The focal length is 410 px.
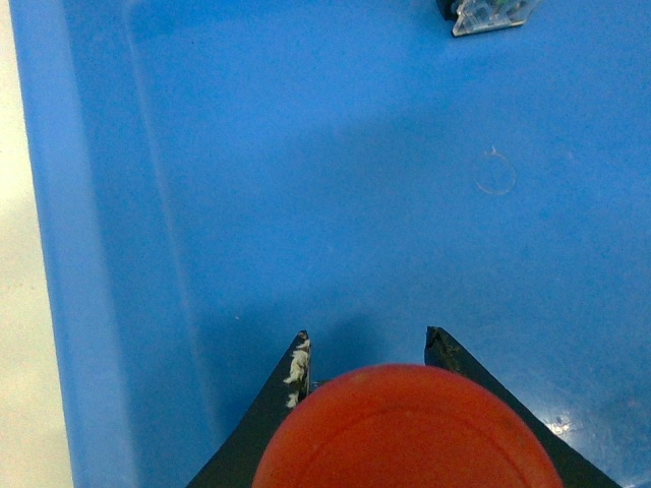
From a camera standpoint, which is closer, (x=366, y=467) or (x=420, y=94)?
(x=366, y=467)

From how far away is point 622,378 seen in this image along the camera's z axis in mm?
120

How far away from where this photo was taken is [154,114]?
0.439ft

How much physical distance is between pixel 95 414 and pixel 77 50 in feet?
0.371

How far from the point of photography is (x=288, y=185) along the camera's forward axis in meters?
0.132

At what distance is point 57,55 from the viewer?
0.120m

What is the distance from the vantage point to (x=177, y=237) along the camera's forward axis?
0.403ft

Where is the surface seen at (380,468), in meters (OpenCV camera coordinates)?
(0.006, 0.028, 0.054)

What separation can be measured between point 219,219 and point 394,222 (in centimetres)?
5.4

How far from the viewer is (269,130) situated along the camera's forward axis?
13.5 centimetres

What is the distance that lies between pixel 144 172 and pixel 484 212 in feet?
0.359

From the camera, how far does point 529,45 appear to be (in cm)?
15.3

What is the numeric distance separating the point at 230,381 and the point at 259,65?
0.104 meters

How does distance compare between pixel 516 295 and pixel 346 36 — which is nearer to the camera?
pixel 516 295

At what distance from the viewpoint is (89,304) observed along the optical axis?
98 millimetres

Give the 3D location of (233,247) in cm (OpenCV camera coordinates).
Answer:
(-3.2, -0.3, 12.7)

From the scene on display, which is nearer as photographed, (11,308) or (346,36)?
(11,308)

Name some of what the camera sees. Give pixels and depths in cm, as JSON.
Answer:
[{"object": "red button", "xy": [408, 432], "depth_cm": 5.7}, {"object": "blue tray", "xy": [304, 183], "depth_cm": 13.2}]
